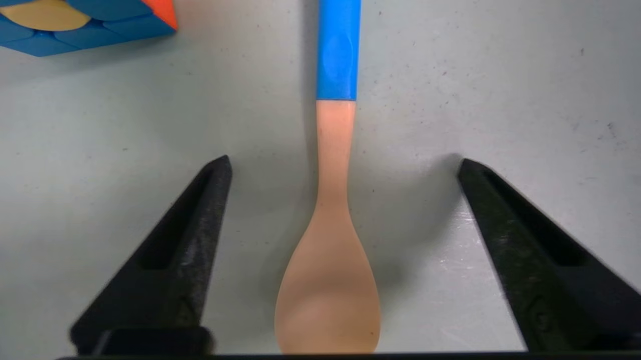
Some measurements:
From where the picture was taken, point (630, 157) is about 11cm away.
The camera sees the spoon at (331, 280) at a depth of 11cm.
In camera coordinates, point (281, 141) has a depth of 11cm.
Point (565, 203) has a depth from the camera of 11cm.
The segment joining the spoon at (331, 280) and point (630, 157) has a length of 11cm.
Point (268, 304) sits 12cm from the camera.
The actual distance between point (281, 141) and point (326, 333) is close to 7cm.
